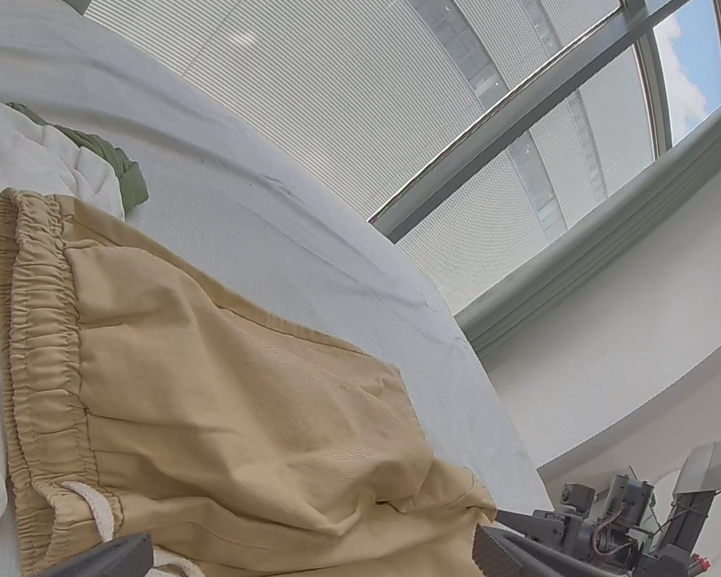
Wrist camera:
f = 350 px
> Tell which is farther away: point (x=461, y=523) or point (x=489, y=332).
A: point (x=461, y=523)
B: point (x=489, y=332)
B
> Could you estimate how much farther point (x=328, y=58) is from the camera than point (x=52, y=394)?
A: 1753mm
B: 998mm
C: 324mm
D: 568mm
B
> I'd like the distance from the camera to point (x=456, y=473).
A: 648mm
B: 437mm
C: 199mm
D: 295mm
D
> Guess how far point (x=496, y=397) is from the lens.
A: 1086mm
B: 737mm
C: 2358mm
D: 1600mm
A
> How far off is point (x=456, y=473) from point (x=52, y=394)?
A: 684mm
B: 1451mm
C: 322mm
C
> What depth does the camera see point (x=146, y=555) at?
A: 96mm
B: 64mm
B
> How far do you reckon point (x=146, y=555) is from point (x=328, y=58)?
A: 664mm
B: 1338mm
B
